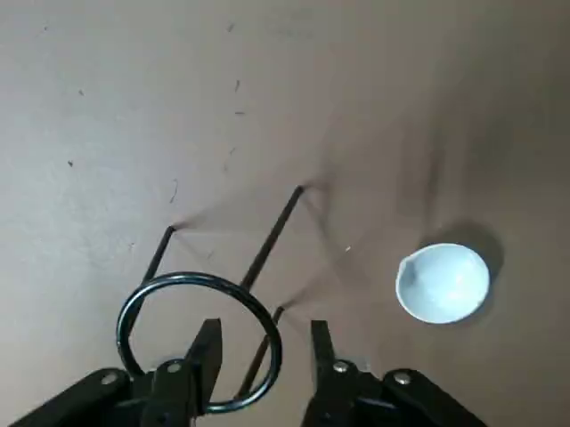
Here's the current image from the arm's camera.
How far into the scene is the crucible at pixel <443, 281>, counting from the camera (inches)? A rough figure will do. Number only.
11
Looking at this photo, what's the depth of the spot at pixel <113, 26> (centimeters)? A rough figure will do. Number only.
24
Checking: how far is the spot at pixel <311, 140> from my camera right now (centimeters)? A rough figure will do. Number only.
25
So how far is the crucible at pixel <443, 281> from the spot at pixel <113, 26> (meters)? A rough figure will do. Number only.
0.31
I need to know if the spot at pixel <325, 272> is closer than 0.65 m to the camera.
Yes.
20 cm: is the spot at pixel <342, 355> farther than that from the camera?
Yes.
